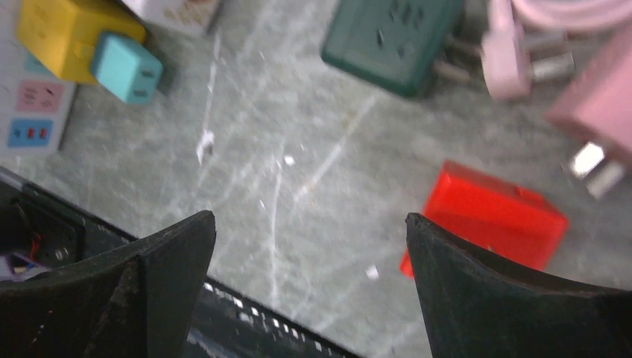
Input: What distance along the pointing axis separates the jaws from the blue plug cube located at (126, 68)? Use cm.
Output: 14.0 cm.
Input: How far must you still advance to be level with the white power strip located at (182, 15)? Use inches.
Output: 6.1 in.
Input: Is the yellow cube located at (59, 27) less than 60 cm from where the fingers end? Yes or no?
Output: Yes.
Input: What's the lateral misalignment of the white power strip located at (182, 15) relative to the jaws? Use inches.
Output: Left: 3.7 in.
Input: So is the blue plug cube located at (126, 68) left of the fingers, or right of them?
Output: Left.
